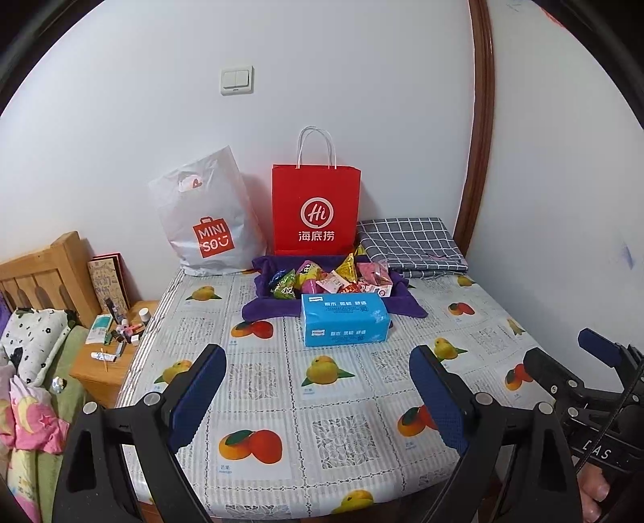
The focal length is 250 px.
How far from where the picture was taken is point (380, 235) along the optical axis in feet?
2.45

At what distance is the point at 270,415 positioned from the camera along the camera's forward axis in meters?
0.31

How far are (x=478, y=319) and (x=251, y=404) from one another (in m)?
0.53

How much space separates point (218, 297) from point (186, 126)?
489 mm

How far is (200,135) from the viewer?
54.6cm

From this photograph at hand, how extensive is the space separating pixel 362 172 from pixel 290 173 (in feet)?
0.82

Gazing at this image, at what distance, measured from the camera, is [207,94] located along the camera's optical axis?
0.48 meters

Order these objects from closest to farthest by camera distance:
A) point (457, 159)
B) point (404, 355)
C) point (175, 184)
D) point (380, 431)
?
1. point (380, 431)
2. point (404, 355)
3. point (175, 184)
4. point (457, 159)

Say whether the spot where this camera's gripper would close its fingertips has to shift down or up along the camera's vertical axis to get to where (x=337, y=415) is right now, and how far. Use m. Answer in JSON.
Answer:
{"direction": "down", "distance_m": 0.160}

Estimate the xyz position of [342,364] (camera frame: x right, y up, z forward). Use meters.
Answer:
(0.044, -0.145, 0.403)

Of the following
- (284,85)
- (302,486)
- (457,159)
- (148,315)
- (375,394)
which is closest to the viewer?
(302,486)

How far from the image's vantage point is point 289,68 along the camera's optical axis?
48.4 centimetres

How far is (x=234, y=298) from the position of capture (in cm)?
54.6

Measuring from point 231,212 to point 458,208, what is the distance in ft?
2.61

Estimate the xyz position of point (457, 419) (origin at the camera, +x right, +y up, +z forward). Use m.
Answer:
(0.047, -0.047, 0.064)

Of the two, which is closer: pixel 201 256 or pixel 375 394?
pixel 375 394

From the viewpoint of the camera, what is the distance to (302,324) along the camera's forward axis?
455 millimetres

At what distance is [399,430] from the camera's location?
29.0 centimetres

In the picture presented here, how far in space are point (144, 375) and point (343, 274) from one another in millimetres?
482

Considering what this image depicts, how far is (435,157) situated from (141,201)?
0.97 meters

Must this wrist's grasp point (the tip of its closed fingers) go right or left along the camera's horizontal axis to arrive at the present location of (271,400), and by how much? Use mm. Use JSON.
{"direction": "left", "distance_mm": 68}

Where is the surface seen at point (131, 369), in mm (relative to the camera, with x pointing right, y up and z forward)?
(-337, -165, 335)

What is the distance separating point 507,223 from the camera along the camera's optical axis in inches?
24.60

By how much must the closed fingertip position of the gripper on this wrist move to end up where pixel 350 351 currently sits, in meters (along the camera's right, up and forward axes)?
(0.061, -0.095, 0.299)

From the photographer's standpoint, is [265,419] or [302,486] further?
[265,419]

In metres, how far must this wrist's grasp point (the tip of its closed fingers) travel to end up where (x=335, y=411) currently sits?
0.25
